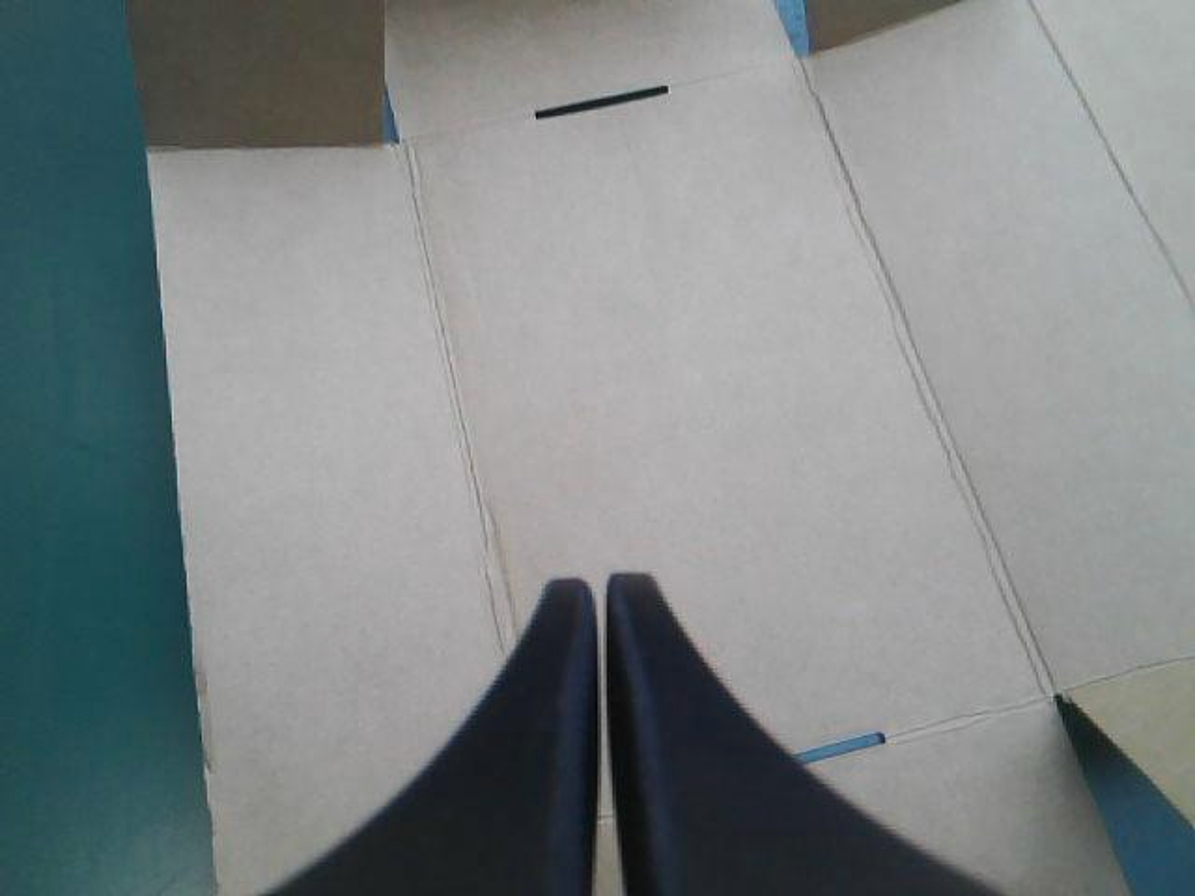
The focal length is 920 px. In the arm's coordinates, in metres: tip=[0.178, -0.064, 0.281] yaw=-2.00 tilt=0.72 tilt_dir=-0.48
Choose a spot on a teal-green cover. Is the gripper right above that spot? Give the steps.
Teal-green cover: at (101, 756)
Going straight down, the gripper lands at: (574, 708)
Offset right in the image ≈ -0.161 m
Offset up in the image ≈ -0.010 m
Image right, in the arm's axes = (cos(yaw), sin(yaw)) = (cos(-2.00), sin(-2.00)) = (-0.416, -0.909)
Image up, in the arm's axes = (-sin(yaw), cos(yaw)) = (0.909, -0.416)
Move = offset right × image right + offset up × image up = -0.161 × (-0.416, -0.909) + (-0.010) × (0.909, -0.416) = (0.058, 0.151) m
Goal = tip + move = (0.178, -0.064) + (0.058, 0.151) = (0.236, 0.087) m
Length of the move = √(0.058² + 0.151²) = 0.162 m
Lined up (within 0.02 m)? 0.162 ≥ 0.02, so no
